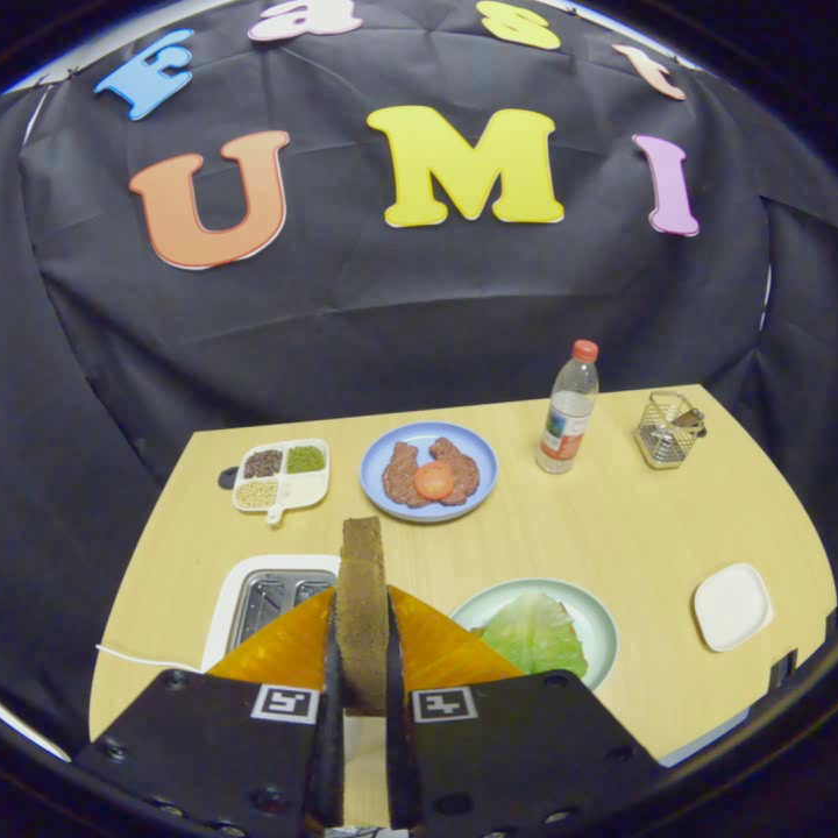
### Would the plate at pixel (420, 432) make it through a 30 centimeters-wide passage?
yes

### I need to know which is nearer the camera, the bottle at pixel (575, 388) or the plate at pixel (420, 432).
The bottle.

